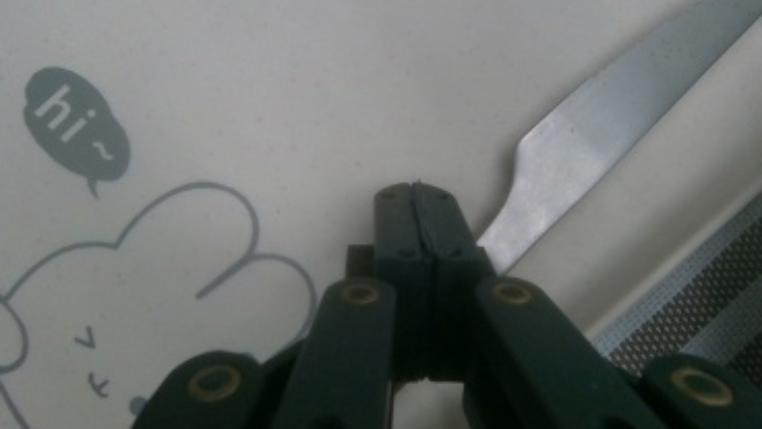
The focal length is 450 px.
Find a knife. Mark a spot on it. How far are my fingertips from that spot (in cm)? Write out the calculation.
Where the fingertips would meet: pixel (405, 214), depth ≈ 11.2 cm
Knife: pixel (647, 96), depth ≈ 11.8 cm
Forward = object depth − fingertip depth = 11.8 − 11.2 = 0.6 cm
Right of the fingertips ≈ 6.5 cm
Down from the fingertips ≈ -3.1 cm
Total distance = √(forward² + right² + down²) = √(0.6² + 6.5² + (-3.1)²) = 7.2 cm
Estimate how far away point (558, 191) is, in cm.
11.5
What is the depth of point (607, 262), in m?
0.115
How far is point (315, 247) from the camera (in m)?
0.113
